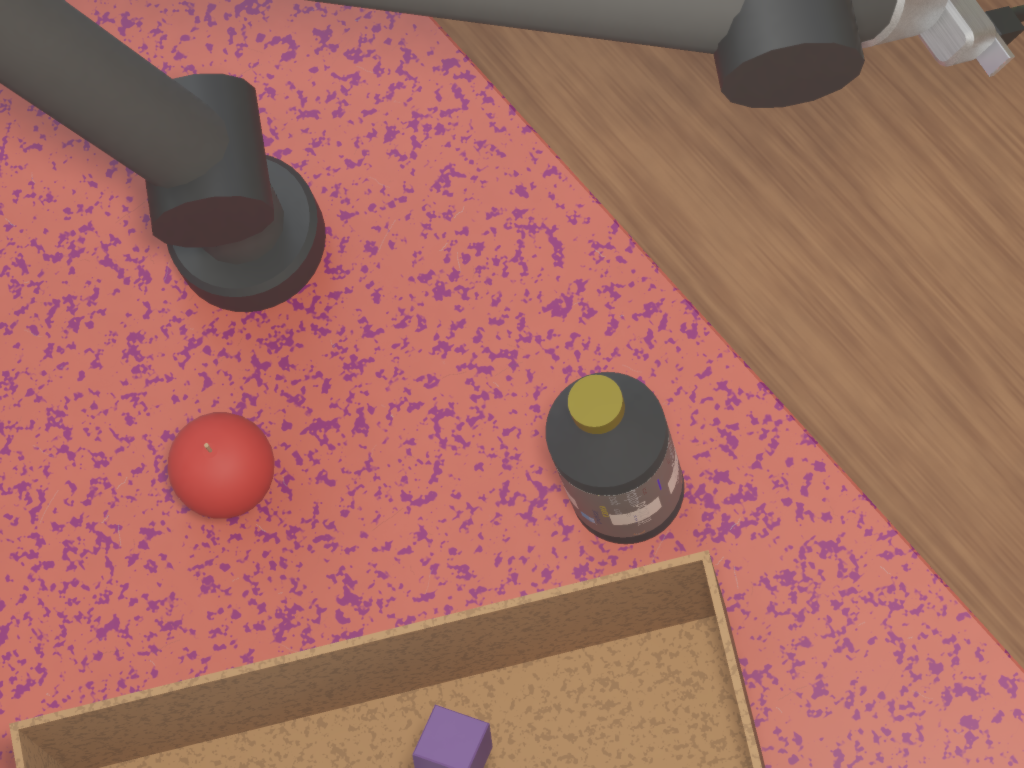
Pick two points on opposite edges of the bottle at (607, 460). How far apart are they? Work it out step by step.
Physical span ≈ 6.6 cm
Endpoints: (561, 479), (671, 436)
Span in pixels = √((671 - 561)² + (479 - 436)²) = 118 px
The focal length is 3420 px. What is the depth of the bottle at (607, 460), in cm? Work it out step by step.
Distance from the camera = focal length × physical span / span in pixels = 3420 × 6.6 / 118 = 191.3 cm
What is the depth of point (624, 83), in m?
2.848
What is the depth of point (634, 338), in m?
2.050
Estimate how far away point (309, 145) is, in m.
2.121
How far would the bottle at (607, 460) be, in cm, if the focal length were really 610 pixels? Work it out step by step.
Distance from the camera = focal length × physical span / span in pixels = 610 × 6.6 / 118 = 34.1 cm
